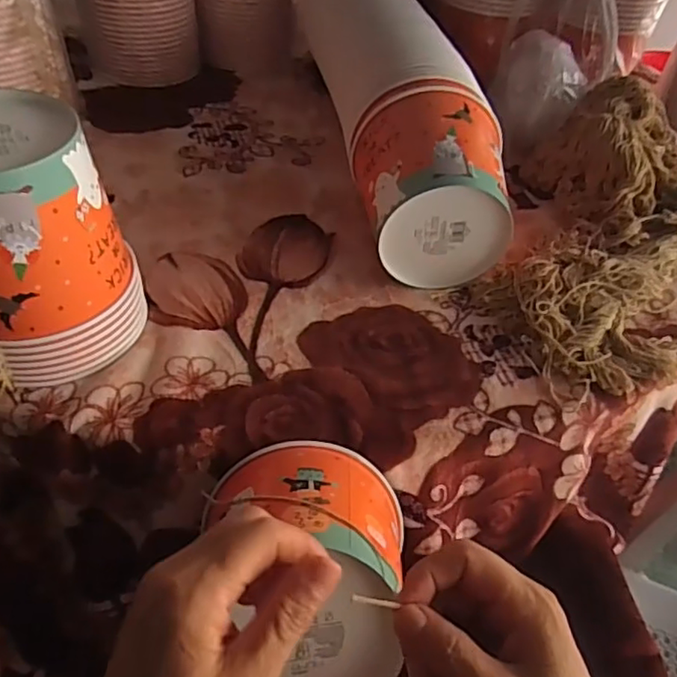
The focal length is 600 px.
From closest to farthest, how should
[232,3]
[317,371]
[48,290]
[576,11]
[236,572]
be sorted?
[236,572]
[48,290]
[317,371]
[576,11]
[232,3]

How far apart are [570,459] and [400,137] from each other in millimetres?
344

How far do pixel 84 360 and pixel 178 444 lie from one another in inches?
4.55

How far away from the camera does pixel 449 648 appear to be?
243 mm

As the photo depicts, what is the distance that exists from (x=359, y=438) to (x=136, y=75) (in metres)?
0.715

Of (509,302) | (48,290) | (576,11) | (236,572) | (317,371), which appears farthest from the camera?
(576,11)

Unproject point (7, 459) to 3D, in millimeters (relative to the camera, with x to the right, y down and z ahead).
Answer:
(-298, 111, 548)

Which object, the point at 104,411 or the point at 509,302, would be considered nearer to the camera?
the point at 104,411

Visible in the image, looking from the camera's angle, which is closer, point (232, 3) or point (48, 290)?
point (48, 290)

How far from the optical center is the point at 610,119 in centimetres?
71.2

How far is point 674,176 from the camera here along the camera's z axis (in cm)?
70.7

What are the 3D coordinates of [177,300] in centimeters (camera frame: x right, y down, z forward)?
(-15.6, -3.6, 59.1)

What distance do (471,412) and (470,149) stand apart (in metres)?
0.248

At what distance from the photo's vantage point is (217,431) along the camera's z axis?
0.485m

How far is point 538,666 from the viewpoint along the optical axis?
0.781 ft

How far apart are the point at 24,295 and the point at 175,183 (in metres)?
0.341

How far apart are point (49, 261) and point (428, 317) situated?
339 millimetres

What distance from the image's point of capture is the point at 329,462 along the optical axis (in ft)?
1.488

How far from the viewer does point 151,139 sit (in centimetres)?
82.4

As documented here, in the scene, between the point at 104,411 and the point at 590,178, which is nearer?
the point at 104,411

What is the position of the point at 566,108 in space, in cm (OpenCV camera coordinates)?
(28.6, -28.7, 75.4)

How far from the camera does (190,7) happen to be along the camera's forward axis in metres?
0.910

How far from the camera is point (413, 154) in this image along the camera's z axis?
56.3 centimetres
